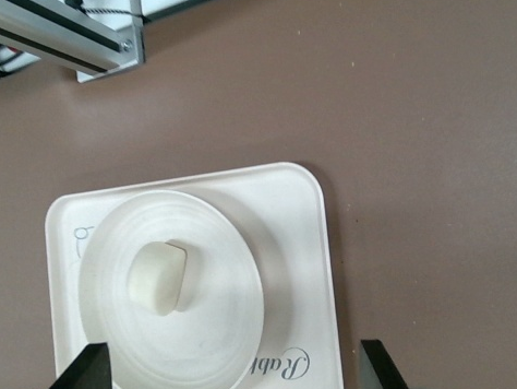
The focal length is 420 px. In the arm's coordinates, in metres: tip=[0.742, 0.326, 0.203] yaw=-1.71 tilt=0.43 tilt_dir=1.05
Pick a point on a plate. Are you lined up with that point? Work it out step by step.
Plate: pixel (207, 358)
Going straight down, the gripper lands at: (343, 275)
Gap right in the image ≈ -0.127 m
Gap up in the image ≈ -0.081 m
Image right, in the arm's axes = (cos(yaw), sin(yaw)) = (cos(-1.71), sin(-1.71)) = (-0.139, -0.990)
Image up, in the arm's axes = (-sin(yaw), cos(yaw)) = (0.990, -0.139)
Move = gap right × image right + gap up × image up = -0.127 × (-0.139, -0.990) + (-0.081) × (0.990, -0.139) = (-0.063, 0.137) m
Target = tip + move = (0.742, 0.326) + (-0.063, 0.137) = (0.679, 0.463) m
Length of the move = √((-0.063)² + 0.137²) = 0.151 m
Lined up (within 0.02 m)? 0.151 ≥ 0.02, so no
